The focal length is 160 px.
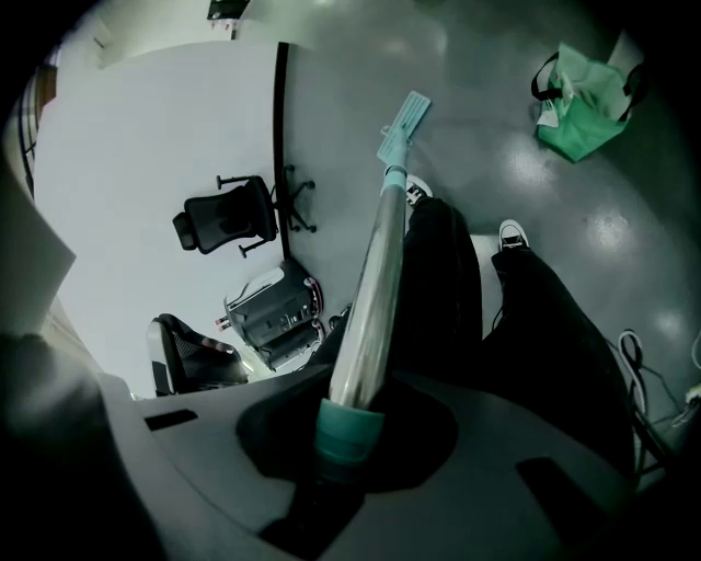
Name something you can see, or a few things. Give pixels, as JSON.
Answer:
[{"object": "teal collar", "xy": [348, 434]}]

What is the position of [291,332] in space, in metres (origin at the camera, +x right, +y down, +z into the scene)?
(-0.901, 0.755, 2.385)

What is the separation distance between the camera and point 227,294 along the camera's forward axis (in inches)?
71.01

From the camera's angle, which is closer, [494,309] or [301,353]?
[494,309]

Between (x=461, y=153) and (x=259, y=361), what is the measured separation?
304.2 centimetres

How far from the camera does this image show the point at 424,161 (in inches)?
22.78

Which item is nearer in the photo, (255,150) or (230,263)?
(255,150)

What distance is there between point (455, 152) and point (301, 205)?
134.6 centimetres

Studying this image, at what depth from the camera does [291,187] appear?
1.47 metres

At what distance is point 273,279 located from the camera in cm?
191.1

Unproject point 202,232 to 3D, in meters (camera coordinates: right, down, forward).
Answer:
(-1.374, -0.463, 1.187)

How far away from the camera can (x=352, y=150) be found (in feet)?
2.68

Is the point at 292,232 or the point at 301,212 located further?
the point at 292,232

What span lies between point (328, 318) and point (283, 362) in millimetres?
1080

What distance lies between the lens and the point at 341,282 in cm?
151.9

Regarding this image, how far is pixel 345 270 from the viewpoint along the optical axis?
1.38 meters

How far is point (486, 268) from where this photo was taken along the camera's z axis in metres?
0.57

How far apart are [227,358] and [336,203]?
3.769ft
